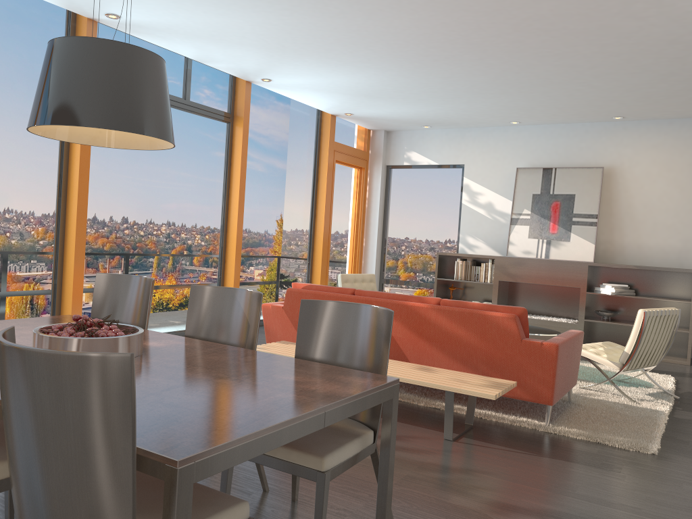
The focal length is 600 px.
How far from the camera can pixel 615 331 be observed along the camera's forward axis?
8.19 metres

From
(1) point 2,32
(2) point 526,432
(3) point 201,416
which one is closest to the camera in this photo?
(3) point 201,416

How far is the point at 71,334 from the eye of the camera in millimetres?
2410

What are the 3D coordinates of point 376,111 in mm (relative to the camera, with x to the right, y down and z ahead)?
(438, -2073, 8723)

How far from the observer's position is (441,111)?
333 inches

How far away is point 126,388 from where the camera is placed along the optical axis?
1.34 metres

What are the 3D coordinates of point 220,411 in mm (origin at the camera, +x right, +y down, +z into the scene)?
(-375, 472, 1794)

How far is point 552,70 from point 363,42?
2042 mm

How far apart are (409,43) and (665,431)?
12.9ft

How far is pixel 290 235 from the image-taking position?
8.75 m

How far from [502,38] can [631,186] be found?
3957 millimetres

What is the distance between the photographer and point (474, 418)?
441 cm

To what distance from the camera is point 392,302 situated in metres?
4.70

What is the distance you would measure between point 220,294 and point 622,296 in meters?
6.19

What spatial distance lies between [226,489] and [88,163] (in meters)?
4.22

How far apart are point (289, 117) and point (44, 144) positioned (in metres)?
3.76

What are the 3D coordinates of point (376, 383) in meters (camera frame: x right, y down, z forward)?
(0.12, 0.49, 2.28)

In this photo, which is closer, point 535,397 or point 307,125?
point 535,397

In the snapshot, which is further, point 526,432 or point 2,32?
point 2,32

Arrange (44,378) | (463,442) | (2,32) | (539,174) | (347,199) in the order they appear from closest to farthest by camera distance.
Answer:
(44,378), (463,442), (2,32), (539,174), (347,199)

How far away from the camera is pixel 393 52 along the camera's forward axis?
596cm

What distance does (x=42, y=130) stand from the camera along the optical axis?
250cm

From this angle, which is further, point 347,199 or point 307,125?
point 347,199
